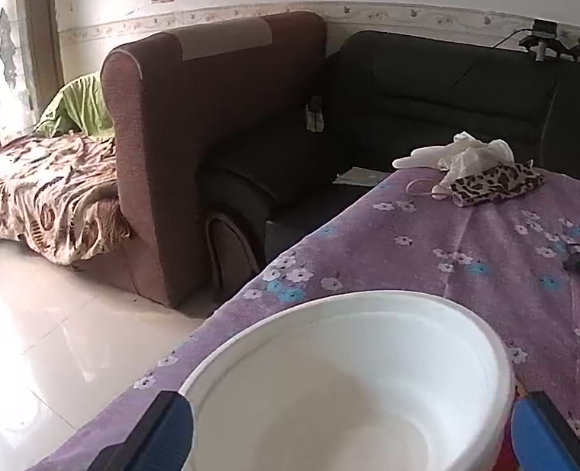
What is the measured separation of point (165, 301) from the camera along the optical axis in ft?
5.399

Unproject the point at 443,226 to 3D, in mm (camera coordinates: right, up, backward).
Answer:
(191, 13, -568)

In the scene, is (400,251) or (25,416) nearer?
(400,251)

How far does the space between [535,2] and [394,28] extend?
0.584 metres

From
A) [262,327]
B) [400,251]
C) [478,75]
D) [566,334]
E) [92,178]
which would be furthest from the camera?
[92,178]

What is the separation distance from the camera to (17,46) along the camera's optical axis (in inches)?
102.36

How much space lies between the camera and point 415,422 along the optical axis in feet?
0.696

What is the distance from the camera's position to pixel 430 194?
639 millimetres

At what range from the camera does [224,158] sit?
148.3 centimetres

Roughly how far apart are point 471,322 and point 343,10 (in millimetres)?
1935

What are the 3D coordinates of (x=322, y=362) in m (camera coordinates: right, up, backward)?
(0.017, -0.069, -0.248)

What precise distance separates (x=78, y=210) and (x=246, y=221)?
66.4 centimetres

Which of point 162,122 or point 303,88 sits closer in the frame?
point 162,122

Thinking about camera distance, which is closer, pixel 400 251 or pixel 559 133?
pixel 400 251

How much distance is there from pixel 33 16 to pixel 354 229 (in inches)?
124.24

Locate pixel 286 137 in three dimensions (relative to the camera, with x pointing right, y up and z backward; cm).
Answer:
(-1.6, 33.8, -160.4)

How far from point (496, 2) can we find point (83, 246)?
1797 mm

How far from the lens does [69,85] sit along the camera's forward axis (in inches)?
92.55

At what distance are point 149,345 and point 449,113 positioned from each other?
1297 millimetres

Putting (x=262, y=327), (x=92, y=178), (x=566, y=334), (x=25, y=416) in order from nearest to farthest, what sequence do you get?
(x=262, y=327) < (x=566, y=334) < (x=25, y=416) < (x=92, y=178)

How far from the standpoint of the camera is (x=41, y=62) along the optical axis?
2.795 metres

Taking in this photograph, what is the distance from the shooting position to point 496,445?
144 mm

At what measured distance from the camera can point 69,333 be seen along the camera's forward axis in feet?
5.288
